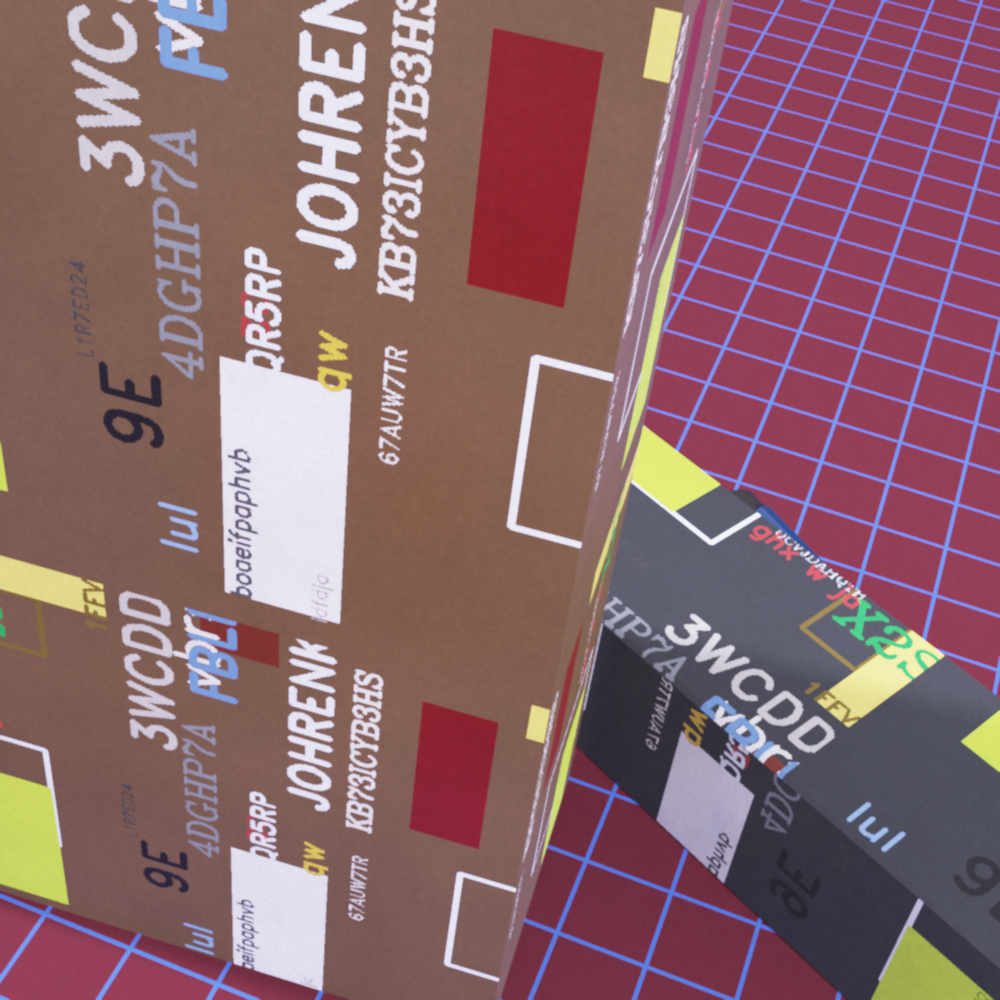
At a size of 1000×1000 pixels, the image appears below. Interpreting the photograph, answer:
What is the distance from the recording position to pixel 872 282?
433 mm

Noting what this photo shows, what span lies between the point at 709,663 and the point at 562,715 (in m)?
0.053

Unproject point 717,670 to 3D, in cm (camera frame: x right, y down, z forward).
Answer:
(3.7, 2.9, 27.5)

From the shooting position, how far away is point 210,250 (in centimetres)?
16.9

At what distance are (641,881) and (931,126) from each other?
0.304 metres

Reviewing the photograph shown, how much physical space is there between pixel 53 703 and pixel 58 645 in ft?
0.044

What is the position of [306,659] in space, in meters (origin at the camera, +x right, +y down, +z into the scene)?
(-0.025, 0.021, 0.209)

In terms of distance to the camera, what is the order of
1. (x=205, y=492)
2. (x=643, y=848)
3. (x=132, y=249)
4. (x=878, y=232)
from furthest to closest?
(x=878, y=232) > (x=643, y=848) > (x=205, y=492) > (x=132, y=249)

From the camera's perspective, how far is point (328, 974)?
25.9 centimetres

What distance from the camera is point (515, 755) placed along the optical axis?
0.210 m

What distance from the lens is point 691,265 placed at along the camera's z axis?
430 millimetres

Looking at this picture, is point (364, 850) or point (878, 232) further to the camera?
point (878, 232)

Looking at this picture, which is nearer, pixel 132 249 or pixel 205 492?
pixel 132 249

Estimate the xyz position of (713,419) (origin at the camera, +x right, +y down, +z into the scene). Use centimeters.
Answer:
(5.1, -1.9, 38.3)

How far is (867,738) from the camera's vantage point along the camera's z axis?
268 millimetres

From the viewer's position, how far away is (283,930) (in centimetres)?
25.4

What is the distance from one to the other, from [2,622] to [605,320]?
10.6 centimetres

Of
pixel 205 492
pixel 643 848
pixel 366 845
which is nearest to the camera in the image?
pixel 205 492

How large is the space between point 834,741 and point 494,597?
0.098 meters

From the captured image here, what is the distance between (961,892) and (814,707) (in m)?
0.040

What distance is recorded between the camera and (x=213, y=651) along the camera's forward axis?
21.3 centimetres

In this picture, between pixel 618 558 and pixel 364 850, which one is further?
pixel 618 558

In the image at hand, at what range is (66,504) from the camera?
0.661ft
